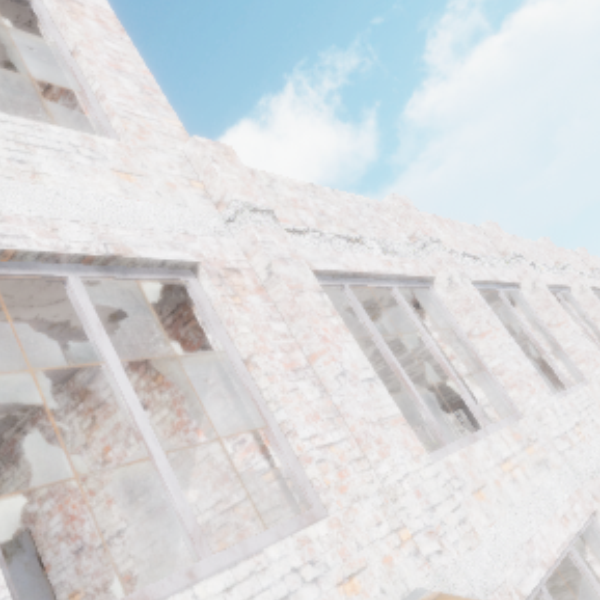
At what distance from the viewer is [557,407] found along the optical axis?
9.40m

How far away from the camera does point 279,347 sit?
17.9ft

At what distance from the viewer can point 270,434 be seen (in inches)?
193

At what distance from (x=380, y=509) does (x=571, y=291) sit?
13893 millimetres

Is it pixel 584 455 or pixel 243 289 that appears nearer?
pixel 243 289

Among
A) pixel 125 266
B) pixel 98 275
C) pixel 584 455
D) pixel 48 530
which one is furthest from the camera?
pixel 584 455

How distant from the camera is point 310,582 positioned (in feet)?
13.2

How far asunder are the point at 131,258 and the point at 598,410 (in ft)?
31.3

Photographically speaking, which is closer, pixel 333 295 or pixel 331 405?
pixel 331 405

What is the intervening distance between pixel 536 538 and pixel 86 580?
4577 millimetres

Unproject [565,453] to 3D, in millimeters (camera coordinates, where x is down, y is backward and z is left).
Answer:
(1965, -9005, -3243)

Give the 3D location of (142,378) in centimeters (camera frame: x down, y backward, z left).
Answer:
(77, -627, 156)

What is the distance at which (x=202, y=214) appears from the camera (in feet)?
19.4

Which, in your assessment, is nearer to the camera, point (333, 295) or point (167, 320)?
point (167, 320)

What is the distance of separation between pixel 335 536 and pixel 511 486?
332 centimetres

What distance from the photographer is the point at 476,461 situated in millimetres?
6943

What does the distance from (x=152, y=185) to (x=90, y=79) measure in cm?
138

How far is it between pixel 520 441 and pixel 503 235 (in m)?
6.80

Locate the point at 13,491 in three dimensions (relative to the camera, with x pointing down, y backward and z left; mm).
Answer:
(2284, -7364, 3422)

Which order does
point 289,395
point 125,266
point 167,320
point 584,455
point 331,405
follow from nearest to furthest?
point 125,266 → point 289,395 → point 331,405 → point 167,320 → point 584,455

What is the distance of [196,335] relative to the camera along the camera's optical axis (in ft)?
19.4

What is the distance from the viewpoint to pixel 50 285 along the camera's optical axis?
5.01 meters

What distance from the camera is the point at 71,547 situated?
682 cm
